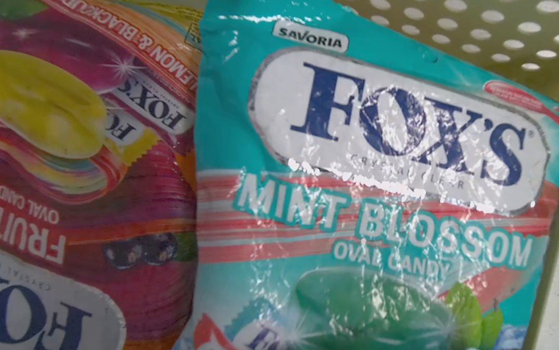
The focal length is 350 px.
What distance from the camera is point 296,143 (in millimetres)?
99

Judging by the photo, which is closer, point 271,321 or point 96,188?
point 271,321

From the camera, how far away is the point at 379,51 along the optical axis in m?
0.100

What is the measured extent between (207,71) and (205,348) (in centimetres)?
7.0

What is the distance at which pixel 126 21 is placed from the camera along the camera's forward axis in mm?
147

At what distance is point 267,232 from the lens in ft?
0.330

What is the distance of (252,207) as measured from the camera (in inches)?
3.96

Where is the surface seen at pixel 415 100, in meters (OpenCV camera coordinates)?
(0.041, -0.021, 0.097)

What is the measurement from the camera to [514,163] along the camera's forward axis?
9.6 cm

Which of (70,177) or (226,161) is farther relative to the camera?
(70,177)

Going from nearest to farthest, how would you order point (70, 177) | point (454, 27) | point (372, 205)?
1. point (372, 205)
2. point (454, 27)
3. point (70, 177)

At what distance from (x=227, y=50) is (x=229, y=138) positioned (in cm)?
2.3

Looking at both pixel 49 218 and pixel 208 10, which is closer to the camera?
pixel 208 10

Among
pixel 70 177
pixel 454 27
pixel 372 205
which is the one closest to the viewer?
pixel 372 205

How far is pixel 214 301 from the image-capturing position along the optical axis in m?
0.103

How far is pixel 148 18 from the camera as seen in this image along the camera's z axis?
0.486 ft

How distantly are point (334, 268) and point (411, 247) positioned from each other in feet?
0.078

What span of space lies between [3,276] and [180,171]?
2.91 inches

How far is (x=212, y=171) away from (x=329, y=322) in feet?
0.165

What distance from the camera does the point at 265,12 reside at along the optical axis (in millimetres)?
103

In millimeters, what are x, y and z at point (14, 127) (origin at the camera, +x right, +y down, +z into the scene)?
(-91, -17, 157)

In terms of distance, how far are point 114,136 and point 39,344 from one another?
78 millimetres

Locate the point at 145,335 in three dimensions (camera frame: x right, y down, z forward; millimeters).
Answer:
(-47, 57, 155)
